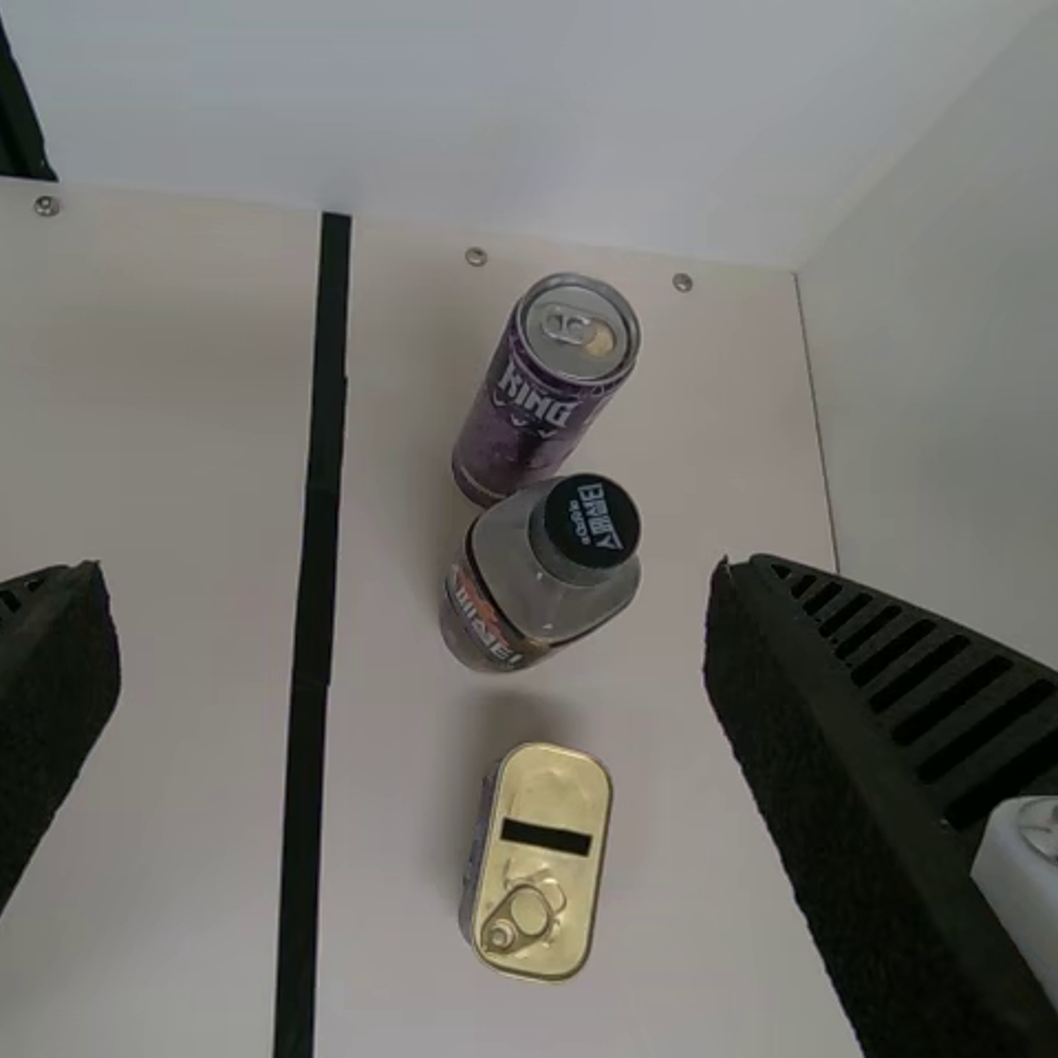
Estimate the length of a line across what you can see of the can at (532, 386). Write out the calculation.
Actual size ≈ 5.3 cm
Edge pixels: (494, 358), (588, 428)
Size in the image = √((588 - 494)² + (428 - 358)²) = 117 px
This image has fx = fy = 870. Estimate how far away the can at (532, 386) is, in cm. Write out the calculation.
Depth = focal length × actual size / size in the image = 870 × 5.3 / 117 = 39.4 cm
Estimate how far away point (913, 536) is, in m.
0.47
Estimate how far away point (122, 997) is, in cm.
38.3
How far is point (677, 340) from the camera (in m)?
0.56
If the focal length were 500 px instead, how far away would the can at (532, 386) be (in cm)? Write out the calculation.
Depth = focal length × actual size / size in the image = 500 × 5.3 / 117 = 22.6 cm
